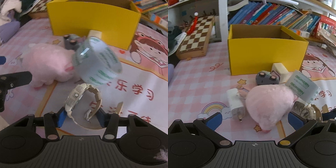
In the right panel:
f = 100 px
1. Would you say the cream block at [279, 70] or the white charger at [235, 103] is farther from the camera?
The cream block, it's more distant.
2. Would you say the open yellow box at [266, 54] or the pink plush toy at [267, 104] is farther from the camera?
The open yellow box, it's more distant.
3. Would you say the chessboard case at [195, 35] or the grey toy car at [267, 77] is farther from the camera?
The chessboard case, it's more distant.
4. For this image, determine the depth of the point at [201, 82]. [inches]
It's roughly 11.4 in from the lens.
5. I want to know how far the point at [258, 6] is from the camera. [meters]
Close to 0.477 m.
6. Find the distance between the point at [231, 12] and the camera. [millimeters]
The point at [231, 12] sits about 500 mm away.
